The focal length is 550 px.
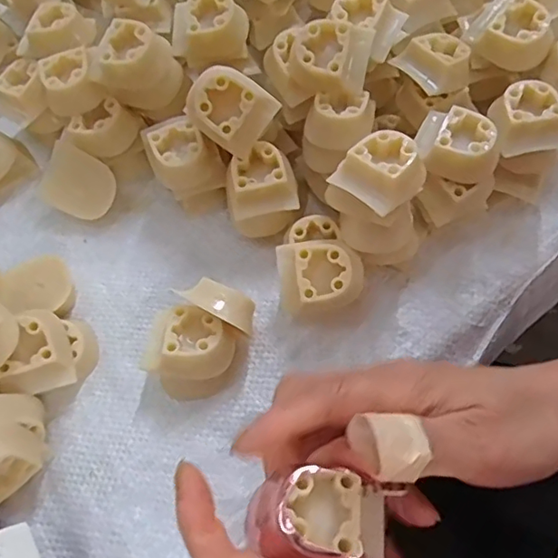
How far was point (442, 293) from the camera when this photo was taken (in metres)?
0.326

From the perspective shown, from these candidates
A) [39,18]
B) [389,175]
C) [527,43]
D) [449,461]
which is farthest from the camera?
[39,18]

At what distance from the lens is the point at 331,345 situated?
312 mm

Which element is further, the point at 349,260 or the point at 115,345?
the point at 115,345

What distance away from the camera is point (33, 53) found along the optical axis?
1.165 feet

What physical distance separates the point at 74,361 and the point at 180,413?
6.5cm

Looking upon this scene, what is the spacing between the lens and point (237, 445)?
0.668ft

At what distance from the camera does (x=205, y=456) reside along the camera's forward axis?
29.0cm

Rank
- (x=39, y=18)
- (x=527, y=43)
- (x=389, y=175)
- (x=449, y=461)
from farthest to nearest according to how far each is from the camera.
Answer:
(x=39, y=18) → (x=527, y=43) → (x=389, y=175) → (x=449, y=461)

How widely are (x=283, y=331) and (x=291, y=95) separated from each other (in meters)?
0.143

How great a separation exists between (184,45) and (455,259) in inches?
8.32

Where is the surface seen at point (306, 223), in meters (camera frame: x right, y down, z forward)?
(0.016, -0.032, 0.313)

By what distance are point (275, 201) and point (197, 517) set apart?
0.186 meters

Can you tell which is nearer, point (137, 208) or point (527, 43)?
point (527, 43)

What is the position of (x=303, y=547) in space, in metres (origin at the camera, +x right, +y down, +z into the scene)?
(0.008, 0.090, 0.184)

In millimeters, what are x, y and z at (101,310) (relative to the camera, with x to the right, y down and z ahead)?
(-108, 19, 333)

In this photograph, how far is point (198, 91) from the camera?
0.297 meters

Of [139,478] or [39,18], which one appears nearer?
[139,478]

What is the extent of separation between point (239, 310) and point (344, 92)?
14.0 centimetres

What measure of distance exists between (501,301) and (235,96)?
195 millimetres

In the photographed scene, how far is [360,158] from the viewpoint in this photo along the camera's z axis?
0.907ft

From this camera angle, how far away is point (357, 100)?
0.317 m

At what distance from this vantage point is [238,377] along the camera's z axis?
1.013 ft
